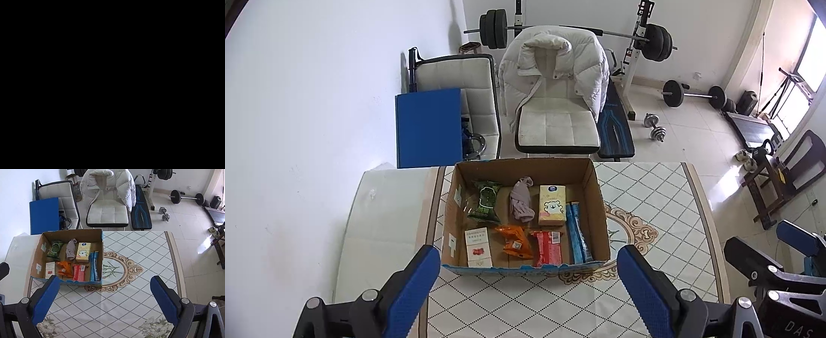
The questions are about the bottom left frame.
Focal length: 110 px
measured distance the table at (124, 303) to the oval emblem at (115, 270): 17.1 cm
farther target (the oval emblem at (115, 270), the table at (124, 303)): the oval emblem
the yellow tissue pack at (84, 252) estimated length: 10.0 cm
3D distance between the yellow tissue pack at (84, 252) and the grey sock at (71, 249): 8.2 cm
